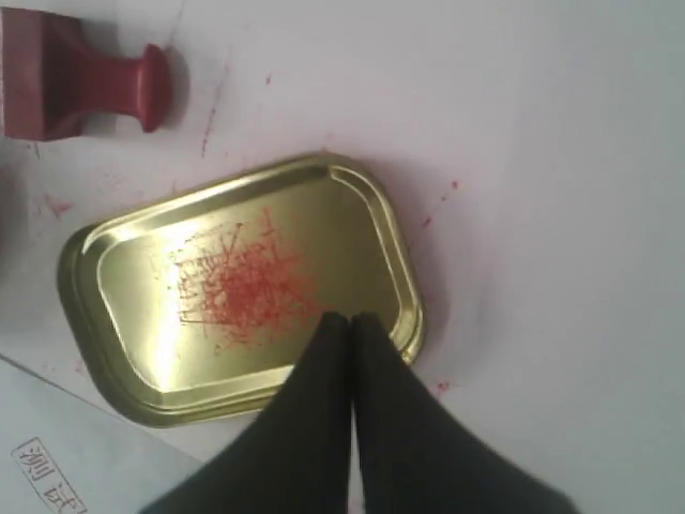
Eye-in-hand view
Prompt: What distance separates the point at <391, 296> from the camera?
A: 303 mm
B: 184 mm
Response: B

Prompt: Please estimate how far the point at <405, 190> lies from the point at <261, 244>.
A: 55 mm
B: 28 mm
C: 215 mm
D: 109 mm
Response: A

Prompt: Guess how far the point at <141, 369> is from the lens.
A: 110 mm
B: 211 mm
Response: B

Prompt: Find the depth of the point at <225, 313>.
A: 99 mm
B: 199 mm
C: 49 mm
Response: B

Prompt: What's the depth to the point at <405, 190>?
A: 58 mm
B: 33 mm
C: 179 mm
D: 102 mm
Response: C

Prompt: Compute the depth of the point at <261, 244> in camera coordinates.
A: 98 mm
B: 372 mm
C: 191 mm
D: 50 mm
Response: C

